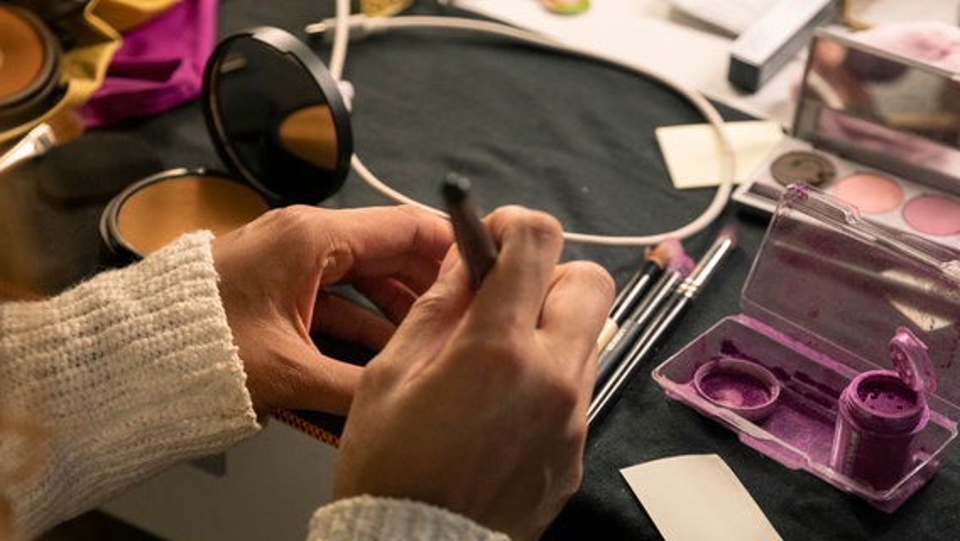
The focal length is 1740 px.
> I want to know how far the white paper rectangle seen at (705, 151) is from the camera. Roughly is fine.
83 centimetres.
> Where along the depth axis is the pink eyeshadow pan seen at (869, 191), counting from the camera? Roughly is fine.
78 centimetres.
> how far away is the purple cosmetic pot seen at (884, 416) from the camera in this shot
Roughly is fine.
64 centimetres.
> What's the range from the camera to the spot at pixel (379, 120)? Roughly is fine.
85 centimetres.
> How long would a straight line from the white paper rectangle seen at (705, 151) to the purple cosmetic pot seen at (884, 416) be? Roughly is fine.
22 centimetres.
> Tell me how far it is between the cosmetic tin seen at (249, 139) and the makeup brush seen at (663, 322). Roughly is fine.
21 centimetres.
